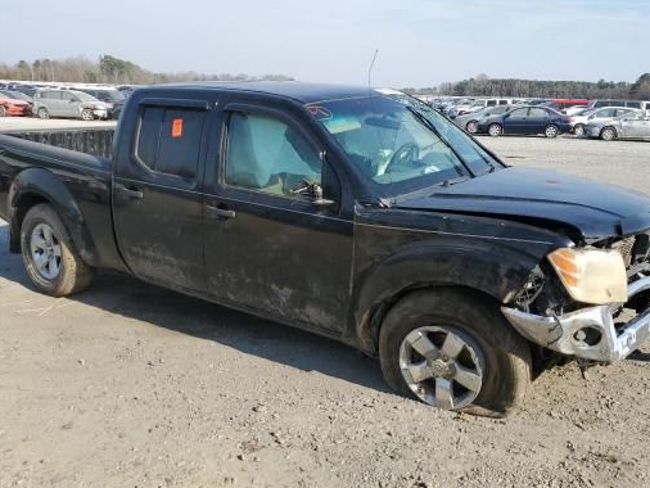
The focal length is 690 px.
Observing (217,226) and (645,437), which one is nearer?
(645,437)

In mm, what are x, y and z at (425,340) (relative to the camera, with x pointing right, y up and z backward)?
(568, -547, -3850)

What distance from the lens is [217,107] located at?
4.72 meters

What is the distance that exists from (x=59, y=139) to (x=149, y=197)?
252 centimetres

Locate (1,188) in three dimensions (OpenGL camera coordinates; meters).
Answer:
(-2.96, 0.51, -6.43)

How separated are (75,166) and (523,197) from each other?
11.9 ft

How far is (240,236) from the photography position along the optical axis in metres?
4.53

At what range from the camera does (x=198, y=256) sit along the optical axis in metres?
4.83

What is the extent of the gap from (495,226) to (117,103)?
31632 mm

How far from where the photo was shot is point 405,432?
3727mm

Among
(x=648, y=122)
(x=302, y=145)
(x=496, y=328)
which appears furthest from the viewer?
(x=648, y=122)

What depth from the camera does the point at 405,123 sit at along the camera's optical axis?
4.70 meters

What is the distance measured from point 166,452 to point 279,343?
1575 millimetres

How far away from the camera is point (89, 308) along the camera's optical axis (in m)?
5.87

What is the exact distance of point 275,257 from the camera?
4381 mm

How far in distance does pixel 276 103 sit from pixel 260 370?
1.75m

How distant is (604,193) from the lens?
4175 mm

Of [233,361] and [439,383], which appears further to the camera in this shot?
[233,361]

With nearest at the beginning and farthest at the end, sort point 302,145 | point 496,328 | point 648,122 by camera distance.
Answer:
point 496,328, point 302,145, point 648,122

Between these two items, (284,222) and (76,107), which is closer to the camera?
(284,222)

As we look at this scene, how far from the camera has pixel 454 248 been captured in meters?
3.64

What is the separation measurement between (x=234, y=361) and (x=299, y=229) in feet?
3.73

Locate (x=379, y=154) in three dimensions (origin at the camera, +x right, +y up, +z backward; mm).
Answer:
(343, 560, -4313)
